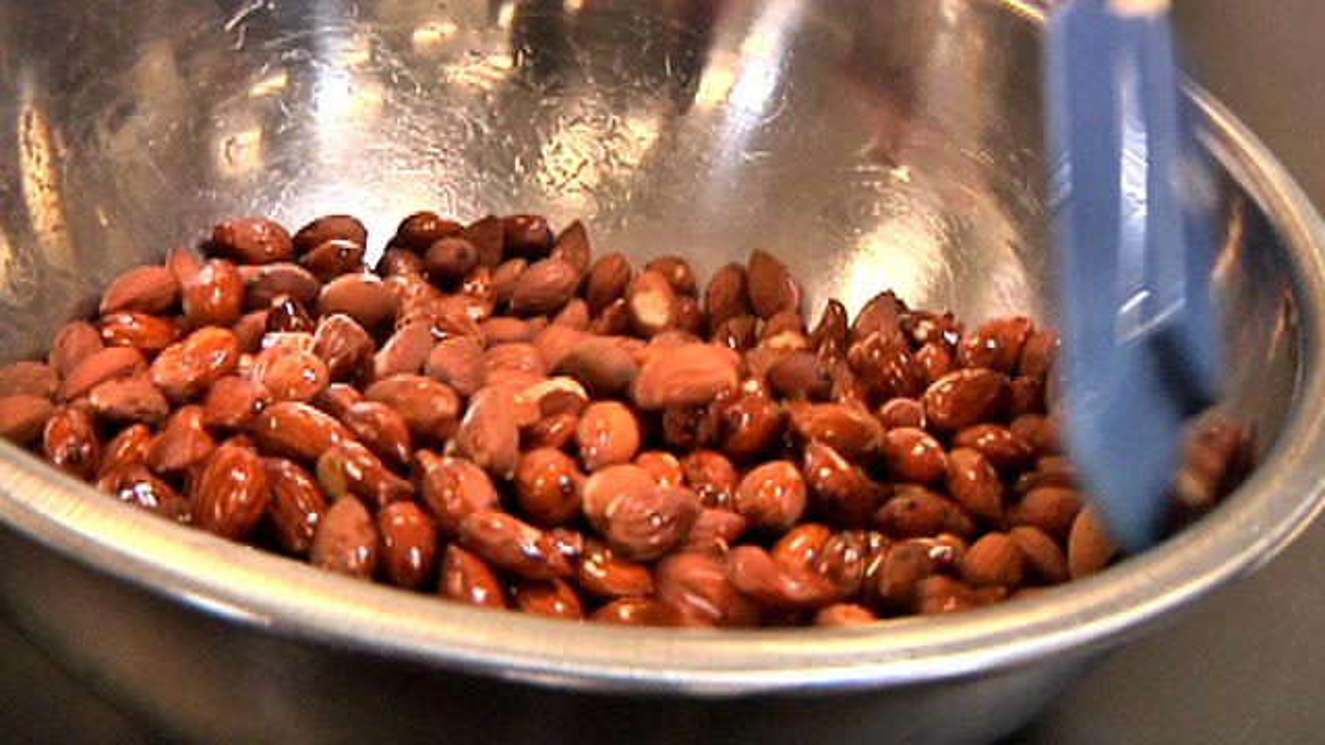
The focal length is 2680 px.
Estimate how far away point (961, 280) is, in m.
0.63
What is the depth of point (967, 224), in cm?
63.1
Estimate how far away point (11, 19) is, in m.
0.59
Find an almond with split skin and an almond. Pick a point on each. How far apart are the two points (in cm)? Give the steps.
Almond with split skin: at (686, 377), depth ≈ 57.2 cm
Almond: at (512, 545), depth ≈ 49.8 cm
Difference in the image plane ≈ 4.5 cm
Depth difference = 57.2 - 49.8 = 7.4 cm
Straight-line distance = √(difference in the image plane² + depth difference²) = √(4.5² + 7.4²) = 8.7 cm
